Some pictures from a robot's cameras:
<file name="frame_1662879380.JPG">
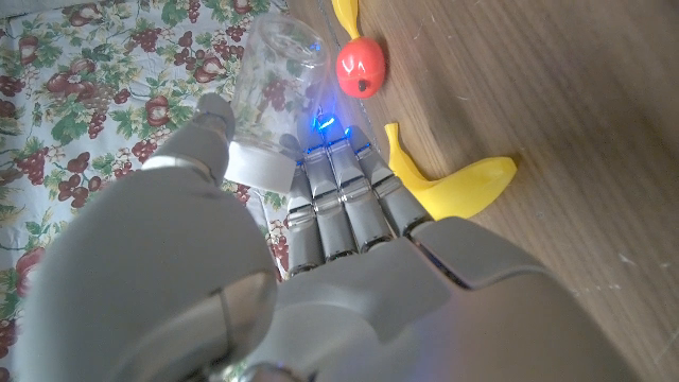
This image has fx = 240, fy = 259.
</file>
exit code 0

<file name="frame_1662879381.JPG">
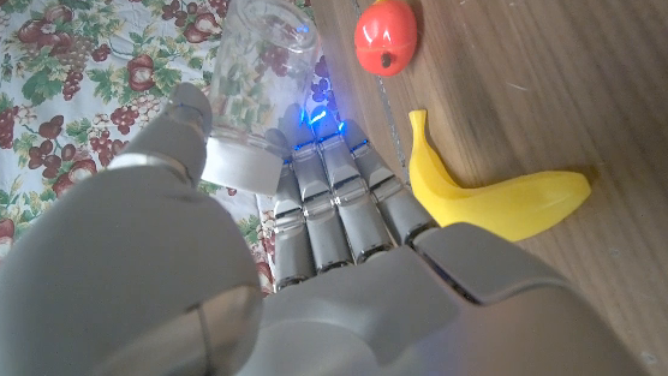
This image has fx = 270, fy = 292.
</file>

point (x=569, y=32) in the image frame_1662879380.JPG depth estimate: 11 cm
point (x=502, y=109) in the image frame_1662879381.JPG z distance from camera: 18 cm
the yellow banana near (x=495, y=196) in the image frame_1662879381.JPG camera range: 16 cm
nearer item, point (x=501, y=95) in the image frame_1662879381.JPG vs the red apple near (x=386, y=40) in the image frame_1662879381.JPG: point (x=501, y=95) in the image frame_1662879381.JPG
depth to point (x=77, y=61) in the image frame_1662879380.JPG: 66 cm
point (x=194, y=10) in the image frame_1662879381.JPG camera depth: 67 cm
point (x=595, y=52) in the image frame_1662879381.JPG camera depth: 12 cm
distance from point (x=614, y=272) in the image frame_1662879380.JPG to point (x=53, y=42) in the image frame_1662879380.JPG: 117 cm
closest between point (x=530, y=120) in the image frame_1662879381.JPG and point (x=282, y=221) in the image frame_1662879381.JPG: point (x=282, y=221) in the image frame_1662879381.JPG
